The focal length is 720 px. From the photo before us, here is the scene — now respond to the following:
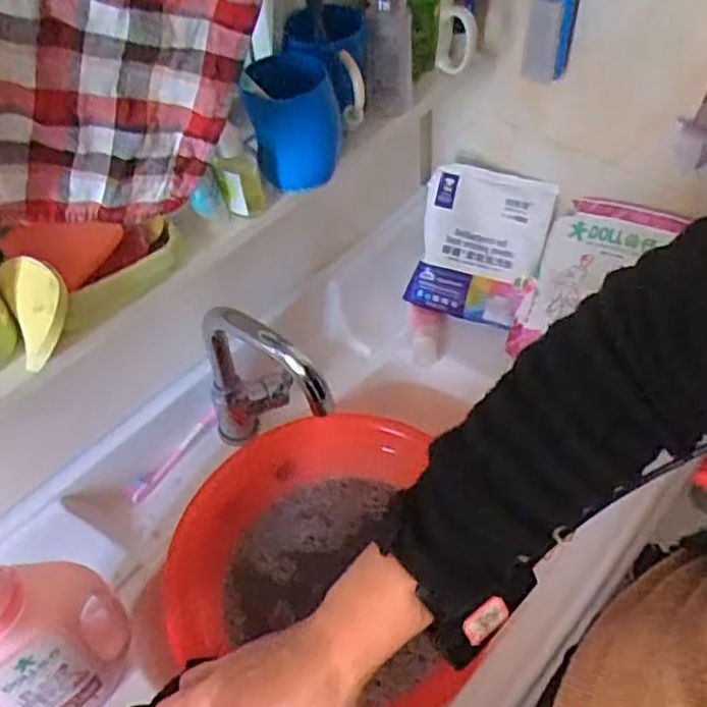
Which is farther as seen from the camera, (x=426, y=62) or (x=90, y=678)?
(x=426, y=62)

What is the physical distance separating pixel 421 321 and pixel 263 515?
1.058 ft

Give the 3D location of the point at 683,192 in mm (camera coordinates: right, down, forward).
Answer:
(344, -169, 755)

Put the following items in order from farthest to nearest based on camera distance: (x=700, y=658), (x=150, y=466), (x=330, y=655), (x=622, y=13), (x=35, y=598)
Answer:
1. (x=150, y=466)
2. (x=622, y=13)
3. (x=35, y=598)
4. (x=330, y=655)
5. (x=700, y=658)

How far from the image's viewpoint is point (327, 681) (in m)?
0.383

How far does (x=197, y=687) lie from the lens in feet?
1.361

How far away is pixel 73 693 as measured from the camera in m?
0.618

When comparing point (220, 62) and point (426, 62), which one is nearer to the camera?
point (220, 62)

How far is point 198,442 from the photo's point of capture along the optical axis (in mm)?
843

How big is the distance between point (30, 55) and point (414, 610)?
1.174ft

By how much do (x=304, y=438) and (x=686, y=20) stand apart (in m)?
0.615

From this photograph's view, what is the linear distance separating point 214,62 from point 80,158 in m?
0.101

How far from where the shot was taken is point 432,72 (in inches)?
29.73

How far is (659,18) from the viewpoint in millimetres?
743

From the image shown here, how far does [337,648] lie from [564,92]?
0.670 meters

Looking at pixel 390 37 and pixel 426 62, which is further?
pixel 426 62

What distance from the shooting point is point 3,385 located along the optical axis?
0.531 m

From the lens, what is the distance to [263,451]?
862 millimetres

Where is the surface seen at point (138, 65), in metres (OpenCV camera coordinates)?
(-0.124, -0.165, 0.415)

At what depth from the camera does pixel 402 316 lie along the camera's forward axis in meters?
0.962

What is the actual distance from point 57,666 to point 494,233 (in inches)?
26.83

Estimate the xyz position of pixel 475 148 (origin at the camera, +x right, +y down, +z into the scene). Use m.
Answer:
(0.153, -0.257, 0.907)

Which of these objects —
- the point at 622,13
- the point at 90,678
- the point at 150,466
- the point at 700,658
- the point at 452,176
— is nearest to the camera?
the point at 700,658
